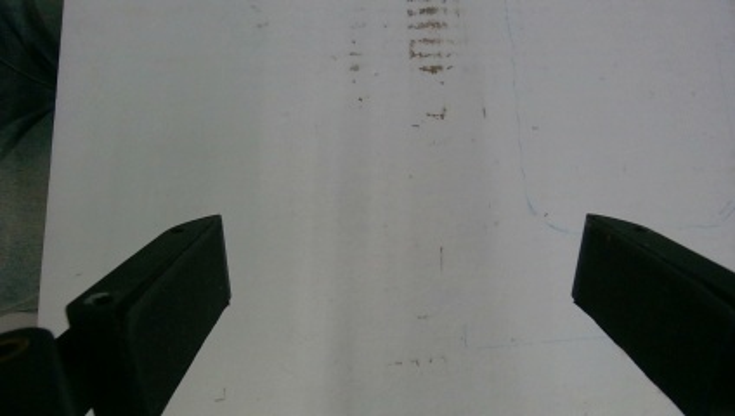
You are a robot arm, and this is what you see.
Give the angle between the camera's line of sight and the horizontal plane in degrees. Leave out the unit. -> 79
